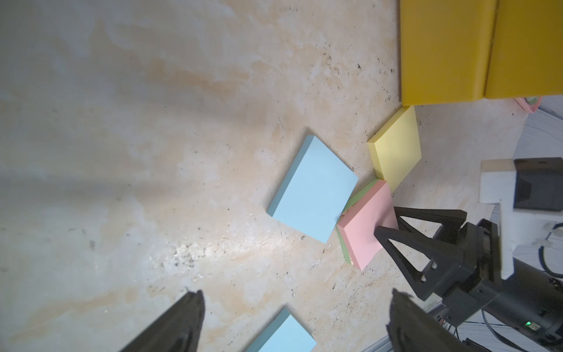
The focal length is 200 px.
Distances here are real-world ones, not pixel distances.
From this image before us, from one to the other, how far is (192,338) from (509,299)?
245 mm

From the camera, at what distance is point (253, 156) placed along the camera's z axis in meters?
0.156

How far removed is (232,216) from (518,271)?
25.3cm

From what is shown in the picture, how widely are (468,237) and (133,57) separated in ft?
0.961

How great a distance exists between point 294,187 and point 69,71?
14.7 centimetres

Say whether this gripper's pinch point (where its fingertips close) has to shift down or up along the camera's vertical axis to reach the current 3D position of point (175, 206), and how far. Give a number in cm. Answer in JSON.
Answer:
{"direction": "up", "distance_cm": 3.5}

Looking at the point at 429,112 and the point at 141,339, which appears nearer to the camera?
the point at 141,339

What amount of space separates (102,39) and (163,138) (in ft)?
0.165

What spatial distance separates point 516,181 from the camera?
14.0 centimetres

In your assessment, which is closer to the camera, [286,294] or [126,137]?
[126,137]

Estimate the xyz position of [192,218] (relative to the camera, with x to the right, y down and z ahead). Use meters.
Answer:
(-0.068, 0.025, 0.143)

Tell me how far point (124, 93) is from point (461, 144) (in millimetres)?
468

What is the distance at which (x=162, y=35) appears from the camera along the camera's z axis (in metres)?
0.111

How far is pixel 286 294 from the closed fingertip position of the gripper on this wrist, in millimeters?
132

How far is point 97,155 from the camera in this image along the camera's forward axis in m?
0.109

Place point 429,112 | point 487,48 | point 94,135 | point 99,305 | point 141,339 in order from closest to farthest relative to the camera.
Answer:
1. point 141,339
2. point 94,135
3. point 99,305
4. point 487,48
5. point 429,112

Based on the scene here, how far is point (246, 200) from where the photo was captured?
0.162m

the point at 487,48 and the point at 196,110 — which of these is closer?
the point at 196,110

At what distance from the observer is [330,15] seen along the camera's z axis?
0.525 ft

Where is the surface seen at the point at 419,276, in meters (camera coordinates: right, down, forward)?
(0.141, 0.092, 0.207)

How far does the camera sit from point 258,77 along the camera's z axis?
0.469 ft

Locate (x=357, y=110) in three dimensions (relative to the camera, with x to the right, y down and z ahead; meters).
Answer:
(0.073, -0.069, 0.201)

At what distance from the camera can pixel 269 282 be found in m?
0.196

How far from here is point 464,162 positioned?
0.371 m

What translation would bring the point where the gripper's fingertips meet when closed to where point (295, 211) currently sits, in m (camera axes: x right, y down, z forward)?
(0.009, -0.026, 0.084)

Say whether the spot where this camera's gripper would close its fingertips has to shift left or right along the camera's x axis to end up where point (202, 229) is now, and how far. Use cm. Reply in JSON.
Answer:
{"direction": "left", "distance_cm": 6.3}

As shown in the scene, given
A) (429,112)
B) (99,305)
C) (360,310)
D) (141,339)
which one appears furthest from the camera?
(360,310)
